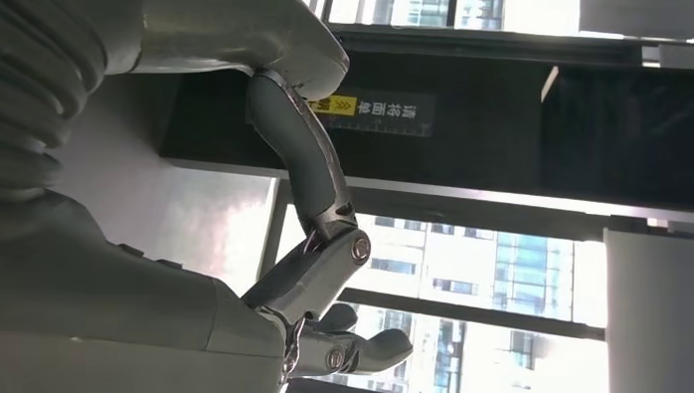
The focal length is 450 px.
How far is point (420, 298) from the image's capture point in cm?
256.8

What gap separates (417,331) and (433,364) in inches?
7.64

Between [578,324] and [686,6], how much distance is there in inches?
65.85

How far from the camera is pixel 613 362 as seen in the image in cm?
208.8

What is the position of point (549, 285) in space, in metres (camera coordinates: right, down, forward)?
(1.129, 0.492, 2.484)

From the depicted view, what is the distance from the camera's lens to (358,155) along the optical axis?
42.7 centimetres

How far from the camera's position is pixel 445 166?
0.412 metres

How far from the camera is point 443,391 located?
244.9 cm

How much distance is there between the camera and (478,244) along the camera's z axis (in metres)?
2.603

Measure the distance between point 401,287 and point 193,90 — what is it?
2.300 meters

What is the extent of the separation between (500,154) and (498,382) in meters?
2.361

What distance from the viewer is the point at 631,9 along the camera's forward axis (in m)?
2.145

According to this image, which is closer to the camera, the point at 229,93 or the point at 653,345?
the point at 229,93

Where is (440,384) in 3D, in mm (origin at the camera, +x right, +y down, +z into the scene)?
(516, 1030, 2461)

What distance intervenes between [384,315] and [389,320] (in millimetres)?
40

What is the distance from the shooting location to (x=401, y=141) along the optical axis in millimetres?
423

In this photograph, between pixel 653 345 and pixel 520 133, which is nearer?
pixel 520 133

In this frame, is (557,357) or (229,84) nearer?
(229,84)

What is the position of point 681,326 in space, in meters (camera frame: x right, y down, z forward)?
(1.558, 0.606, 2.067)

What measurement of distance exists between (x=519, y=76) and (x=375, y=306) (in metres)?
2.313

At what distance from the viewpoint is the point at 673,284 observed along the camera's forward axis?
6.931ft
